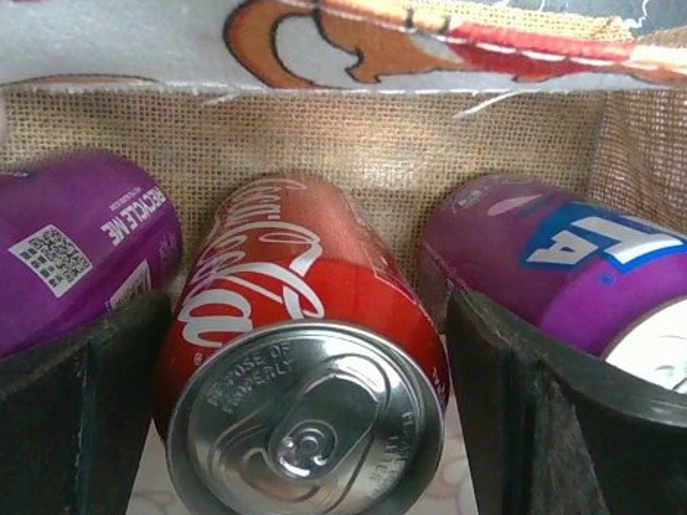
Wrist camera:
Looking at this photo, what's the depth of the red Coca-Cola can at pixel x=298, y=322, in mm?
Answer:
105 mm
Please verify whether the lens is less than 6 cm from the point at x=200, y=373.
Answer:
nope
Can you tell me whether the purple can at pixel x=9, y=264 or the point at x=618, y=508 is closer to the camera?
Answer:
the point at x=618, y=508
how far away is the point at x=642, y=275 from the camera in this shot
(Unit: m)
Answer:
0.119 m
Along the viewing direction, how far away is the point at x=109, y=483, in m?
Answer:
0.111 m
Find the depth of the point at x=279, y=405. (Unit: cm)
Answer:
10.6 cm
